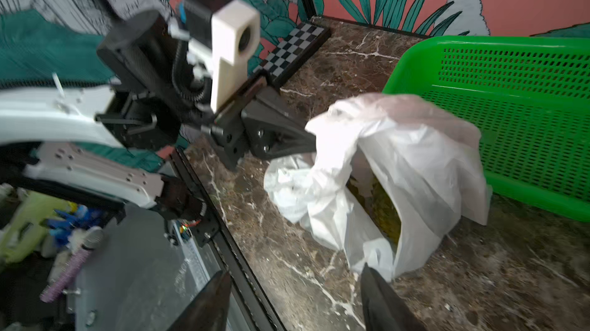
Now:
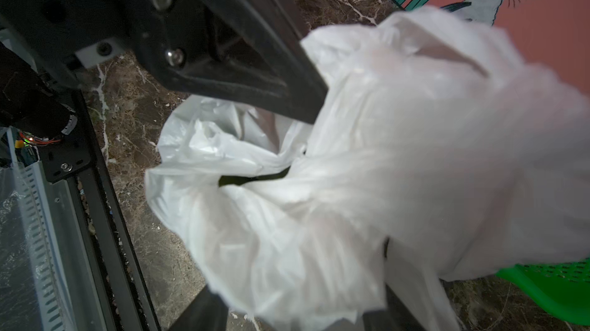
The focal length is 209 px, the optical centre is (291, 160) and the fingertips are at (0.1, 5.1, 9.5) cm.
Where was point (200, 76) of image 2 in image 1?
[276, 151]
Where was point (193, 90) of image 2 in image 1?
[274, 157]
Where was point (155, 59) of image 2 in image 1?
[260, 152]
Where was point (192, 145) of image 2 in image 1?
[279, 180]
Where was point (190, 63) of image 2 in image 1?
[271, 148]
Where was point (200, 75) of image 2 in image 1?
[276, 151]
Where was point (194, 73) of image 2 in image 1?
[273, 150]
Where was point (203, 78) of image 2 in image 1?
[277, 151]
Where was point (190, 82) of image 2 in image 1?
[273, 155]
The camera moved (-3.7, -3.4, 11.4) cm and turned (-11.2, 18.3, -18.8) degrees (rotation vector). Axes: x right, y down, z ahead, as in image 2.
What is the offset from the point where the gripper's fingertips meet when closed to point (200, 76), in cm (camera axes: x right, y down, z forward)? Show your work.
In image 1: (276, 151)
Lens distortion: small, but non-square pixels can throw off triangulation
Depth ≈ 8.6 cm
Right of the camera ≈ -3.7 cm
Down from the camera ≈ -3.2 cm
From the fingertips = (right, down, depth) - fingertips = (-3.7, -3.2, 8.6) - (0.1, 5.1, 9.5) = (-3.8, -8.3, -0.9) cm
Is that point where the fingertips would close? no
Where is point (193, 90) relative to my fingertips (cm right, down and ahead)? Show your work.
In image 1: (274, 157)
Lens distortion: small, but non-square pixels can throw off triangulation
Depth ≈ 9.0 cm
Right of the camera ≈ -4.3 cm
Down from the camera ≈ -2.8 cm
From the fingertips = (right, down, depth) - fingertips = (-4.3, -2.8, 9.0) - (0.1, 5.1, 9.5) = (-4.4, -7.9, -0.5) cm
Is that point where the fingertips would close? no
